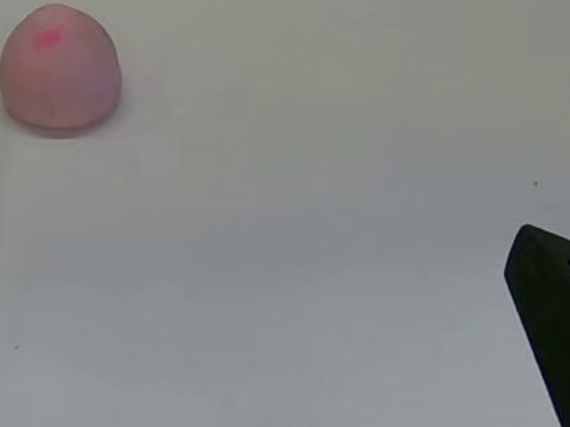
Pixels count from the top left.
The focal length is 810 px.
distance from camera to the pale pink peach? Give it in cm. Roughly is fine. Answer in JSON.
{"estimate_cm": 38}
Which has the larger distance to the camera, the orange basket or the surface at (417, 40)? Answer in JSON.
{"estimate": null}
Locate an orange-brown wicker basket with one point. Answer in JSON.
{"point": null}
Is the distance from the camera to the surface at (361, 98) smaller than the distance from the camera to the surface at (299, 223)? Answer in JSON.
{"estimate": false}
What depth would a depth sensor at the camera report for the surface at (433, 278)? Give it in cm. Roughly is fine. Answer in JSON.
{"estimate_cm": 35}
